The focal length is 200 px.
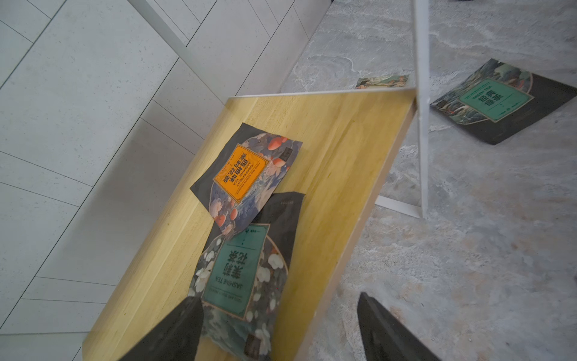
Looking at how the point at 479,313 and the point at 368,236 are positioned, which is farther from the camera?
the point at 368,236

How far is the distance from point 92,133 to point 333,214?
0.421 metres

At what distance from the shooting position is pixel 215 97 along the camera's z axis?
0.432 meters

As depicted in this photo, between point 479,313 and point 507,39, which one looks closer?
point 479,313

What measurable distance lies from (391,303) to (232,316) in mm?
178

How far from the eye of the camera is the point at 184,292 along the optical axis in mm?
140

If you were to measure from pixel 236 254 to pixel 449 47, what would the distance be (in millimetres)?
385

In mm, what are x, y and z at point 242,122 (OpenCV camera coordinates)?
(-37, -61, 196)

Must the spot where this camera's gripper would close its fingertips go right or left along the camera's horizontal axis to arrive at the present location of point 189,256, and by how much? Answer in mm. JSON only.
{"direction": "left", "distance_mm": 70}

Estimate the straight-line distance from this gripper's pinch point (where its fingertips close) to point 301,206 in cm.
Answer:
4.7

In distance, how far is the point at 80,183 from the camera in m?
0.347

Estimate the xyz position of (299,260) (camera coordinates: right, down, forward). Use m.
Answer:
(0.010, 0.034, 0.102)

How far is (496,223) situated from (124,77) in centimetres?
52.2

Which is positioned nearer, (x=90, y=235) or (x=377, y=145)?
(x=377, y=145)

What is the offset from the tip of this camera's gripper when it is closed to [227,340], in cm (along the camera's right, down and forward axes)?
(-2.6, 1.9, 0.4)

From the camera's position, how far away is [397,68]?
0.319 meters

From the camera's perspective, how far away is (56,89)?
0.292m

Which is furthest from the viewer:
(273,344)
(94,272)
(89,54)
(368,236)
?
(94,272)

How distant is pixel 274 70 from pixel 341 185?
0.475 metres

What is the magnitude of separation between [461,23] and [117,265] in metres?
0.729

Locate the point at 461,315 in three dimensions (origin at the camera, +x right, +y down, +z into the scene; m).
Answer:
(0.159, 0.103, 0.176)

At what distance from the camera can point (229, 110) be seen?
0.733ft

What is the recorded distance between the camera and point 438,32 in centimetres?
30.4

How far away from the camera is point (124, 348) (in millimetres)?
152

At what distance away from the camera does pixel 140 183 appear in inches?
15.81

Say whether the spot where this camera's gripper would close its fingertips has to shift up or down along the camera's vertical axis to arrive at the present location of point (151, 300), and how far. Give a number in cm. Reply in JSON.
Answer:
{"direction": "down", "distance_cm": 3.1}

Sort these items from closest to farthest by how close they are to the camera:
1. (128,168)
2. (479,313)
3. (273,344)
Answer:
(273,344)
(479,313)
(128,168)
